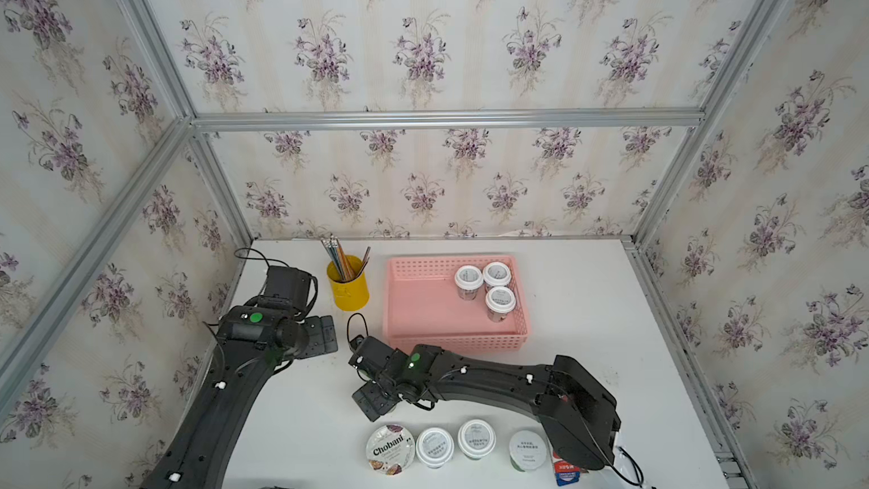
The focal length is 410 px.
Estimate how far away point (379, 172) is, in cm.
110.0
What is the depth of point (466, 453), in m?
0.779
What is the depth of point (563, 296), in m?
1.109
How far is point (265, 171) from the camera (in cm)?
109.1
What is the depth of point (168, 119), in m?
0.905
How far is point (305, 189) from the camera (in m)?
1.139
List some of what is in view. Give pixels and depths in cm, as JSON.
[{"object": "green rimmed yogurt cup", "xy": [526, 450], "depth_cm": 78.9}, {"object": "pink plastic basket", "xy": [422, 304], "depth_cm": 109.4}, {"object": "Chobani yogurt cup", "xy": [390, 449], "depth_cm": 79.9}, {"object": "yellow metal pencil cup", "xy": [351, 294], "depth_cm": 101.3}]
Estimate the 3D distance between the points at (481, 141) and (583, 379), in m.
0.704
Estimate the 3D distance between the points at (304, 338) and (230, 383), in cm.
23.5
